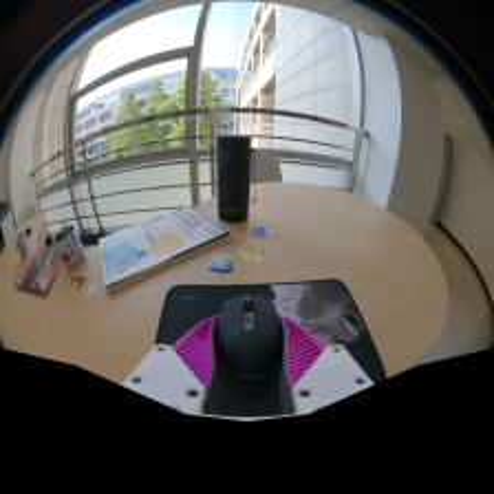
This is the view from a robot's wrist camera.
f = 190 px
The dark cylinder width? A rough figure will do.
To grasp the dark cylinder, the gripper must open about 3 inches.
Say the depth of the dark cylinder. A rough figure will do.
Along the camera's viewing axis, the dark cylinder is 15 inches out.
